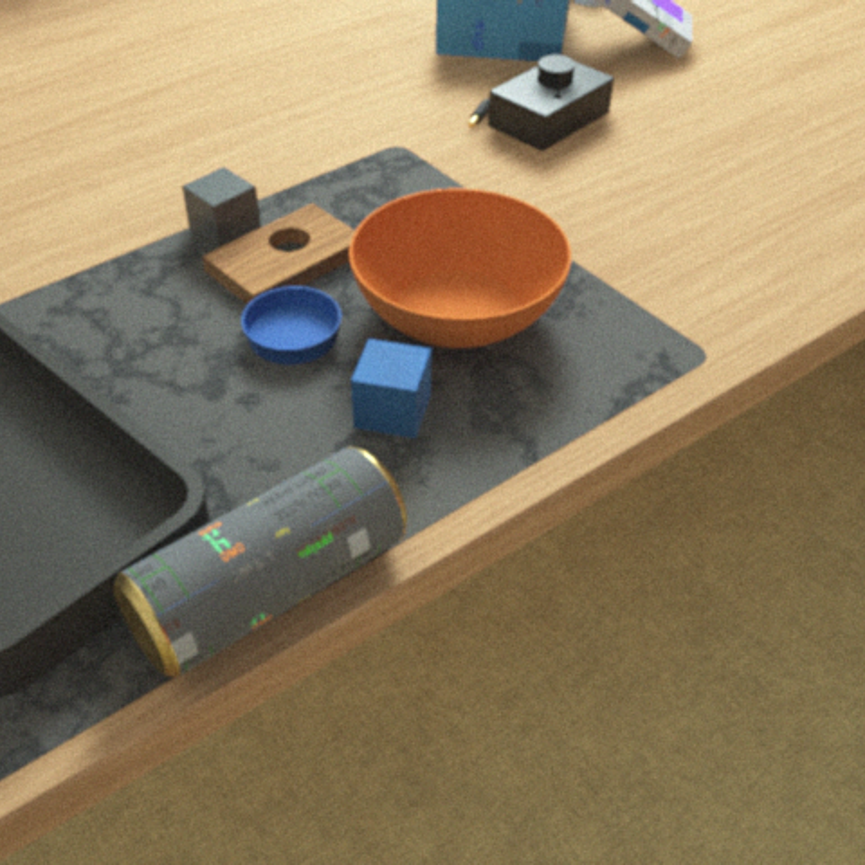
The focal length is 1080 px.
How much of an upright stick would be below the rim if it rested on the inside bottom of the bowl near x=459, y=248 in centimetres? 4.4
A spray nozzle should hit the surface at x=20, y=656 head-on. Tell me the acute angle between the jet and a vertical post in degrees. 90
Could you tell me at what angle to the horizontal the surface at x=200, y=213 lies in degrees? 90
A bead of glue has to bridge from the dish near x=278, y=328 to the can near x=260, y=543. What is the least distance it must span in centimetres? 10.9
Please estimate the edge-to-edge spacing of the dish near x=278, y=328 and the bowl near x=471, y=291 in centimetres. 1.8
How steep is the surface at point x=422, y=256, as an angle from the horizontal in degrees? 45
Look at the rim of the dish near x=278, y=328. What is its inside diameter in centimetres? 5.8
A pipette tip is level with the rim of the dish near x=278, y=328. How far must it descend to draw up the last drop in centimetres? 1.2
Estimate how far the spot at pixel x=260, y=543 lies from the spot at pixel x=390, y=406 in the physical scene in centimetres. 13.5
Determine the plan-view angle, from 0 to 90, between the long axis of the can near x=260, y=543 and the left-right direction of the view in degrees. 39
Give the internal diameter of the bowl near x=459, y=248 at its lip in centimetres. 12.9
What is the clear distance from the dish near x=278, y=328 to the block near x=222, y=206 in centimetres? 7.4
